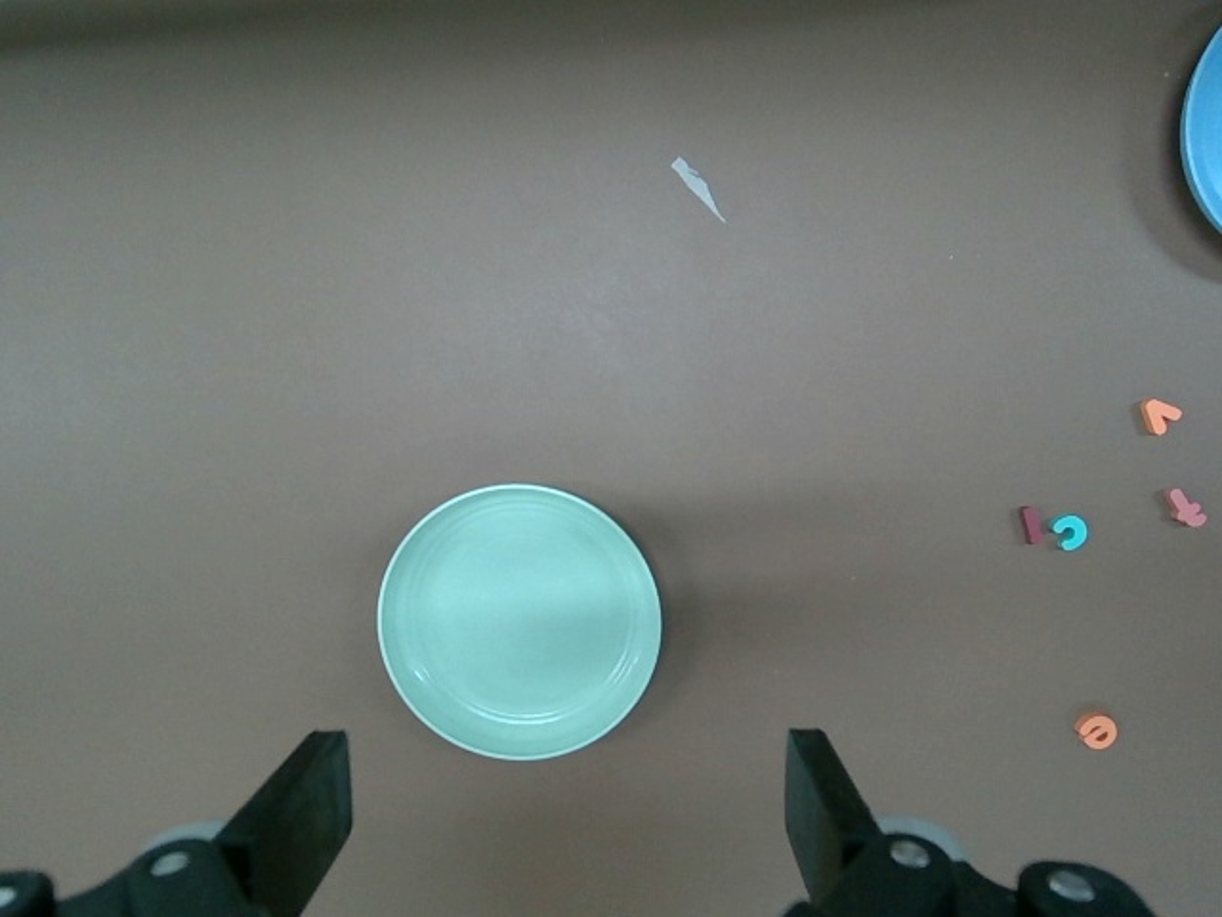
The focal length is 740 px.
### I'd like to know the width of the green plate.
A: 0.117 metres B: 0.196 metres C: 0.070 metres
B

